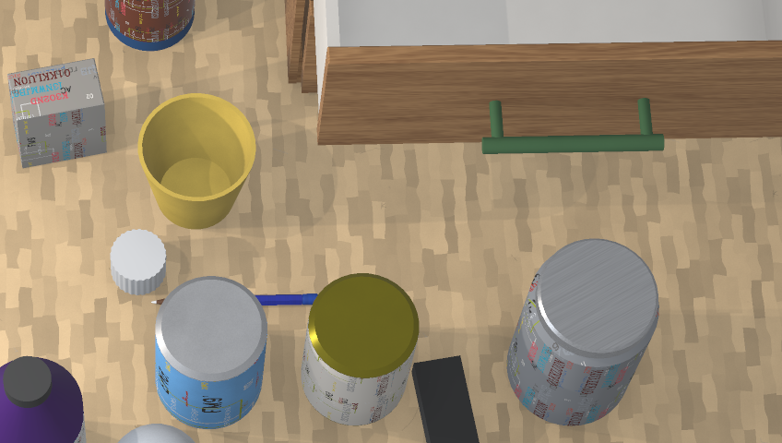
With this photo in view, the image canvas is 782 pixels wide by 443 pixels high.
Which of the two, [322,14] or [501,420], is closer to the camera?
[322,14]

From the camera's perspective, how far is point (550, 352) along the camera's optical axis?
1.81 m

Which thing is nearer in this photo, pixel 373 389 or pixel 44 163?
pixel 373 389

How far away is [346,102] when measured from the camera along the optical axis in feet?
5.82

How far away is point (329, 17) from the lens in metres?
1.76

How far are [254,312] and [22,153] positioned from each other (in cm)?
23.4

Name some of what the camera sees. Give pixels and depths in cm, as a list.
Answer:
- jar [583,331]: 179.2 cm

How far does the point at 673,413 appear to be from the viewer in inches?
76.17

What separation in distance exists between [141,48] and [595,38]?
1.131ft

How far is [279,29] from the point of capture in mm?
2024

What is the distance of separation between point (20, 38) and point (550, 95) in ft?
1.44

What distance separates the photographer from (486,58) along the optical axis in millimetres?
1727

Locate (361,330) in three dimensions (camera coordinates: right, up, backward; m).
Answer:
(-0.020, -0.072, -1.823)

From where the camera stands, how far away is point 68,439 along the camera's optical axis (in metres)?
1.77

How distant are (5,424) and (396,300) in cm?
27.4

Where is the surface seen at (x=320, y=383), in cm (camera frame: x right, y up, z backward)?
(-4.8, -10.9, -185.8)

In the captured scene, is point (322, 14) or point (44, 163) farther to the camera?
point (44, 163)

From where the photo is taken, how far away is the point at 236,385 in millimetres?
1827
